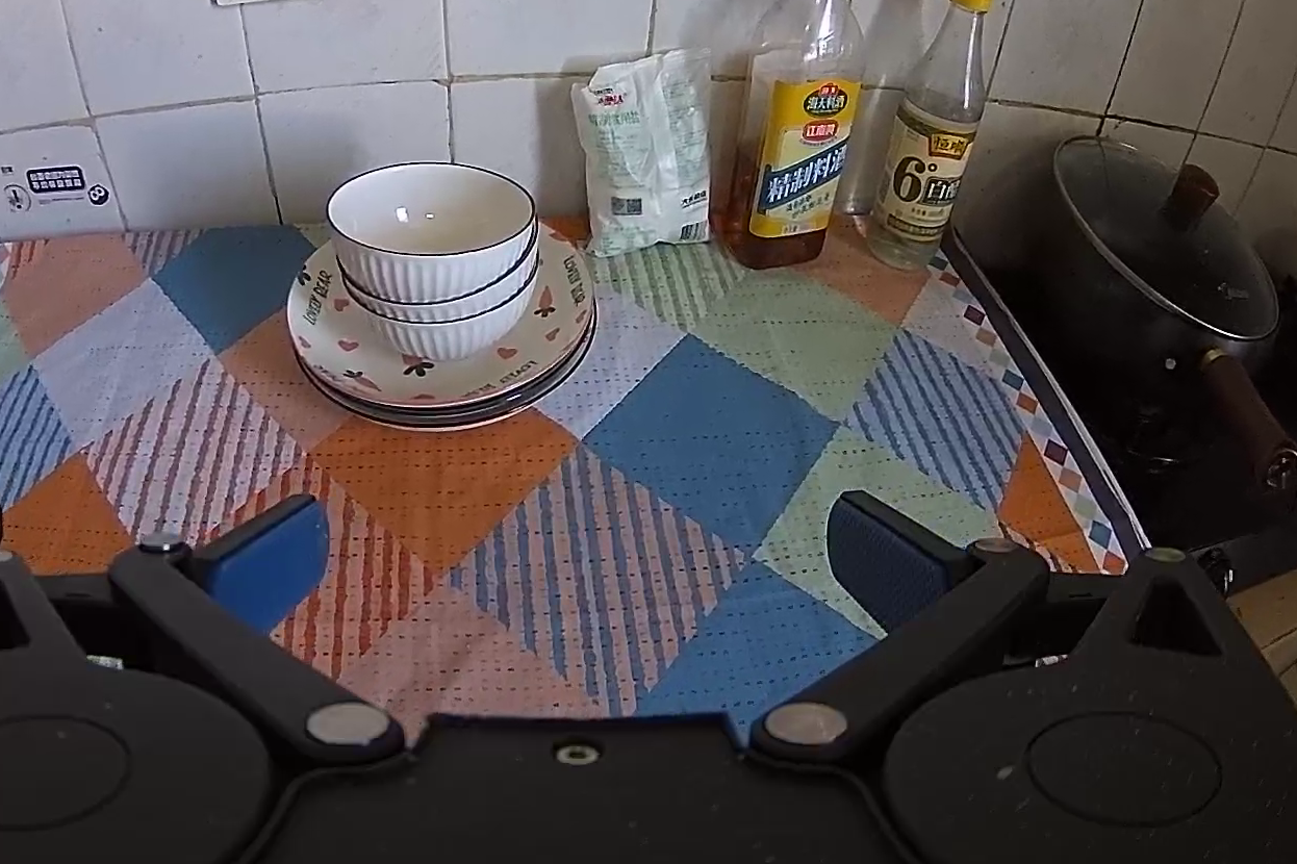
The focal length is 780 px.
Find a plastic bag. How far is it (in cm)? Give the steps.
Position in the image: (640, 115)
Edges: (586, 159), (707, 146)
Apparent size = √((707 − 586)² + (159 − 146)²) = 122 px
Physical size ≈ 8.9 cm
Distance from the camera = focal length × physical size ÷ apparent size = 780 × 8.9 ÷ 122 = 56.9 cm
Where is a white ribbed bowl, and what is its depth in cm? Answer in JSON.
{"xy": [421, 232], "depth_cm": 49.4}
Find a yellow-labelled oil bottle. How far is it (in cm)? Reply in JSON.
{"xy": [808, 45], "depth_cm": 47.4}
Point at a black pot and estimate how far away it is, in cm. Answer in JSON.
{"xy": [1155, 279], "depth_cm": 44.5}
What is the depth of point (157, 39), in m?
0.48
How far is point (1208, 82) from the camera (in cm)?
53.5
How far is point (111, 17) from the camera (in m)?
0.46
